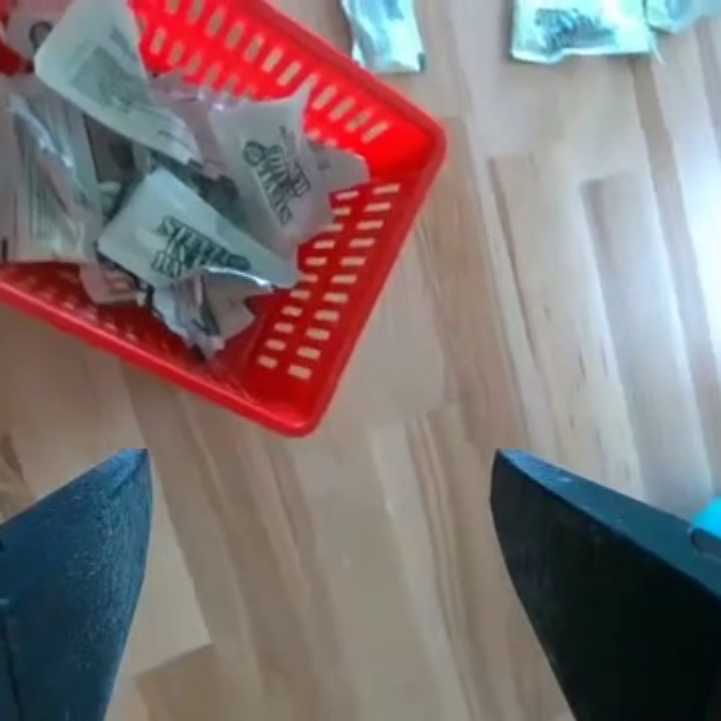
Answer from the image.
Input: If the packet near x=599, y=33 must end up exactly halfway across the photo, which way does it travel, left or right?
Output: left
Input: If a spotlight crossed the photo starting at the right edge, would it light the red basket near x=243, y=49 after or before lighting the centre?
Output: after
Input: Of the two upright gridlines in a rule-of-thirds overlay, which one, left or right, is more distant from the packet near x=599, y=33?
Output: left
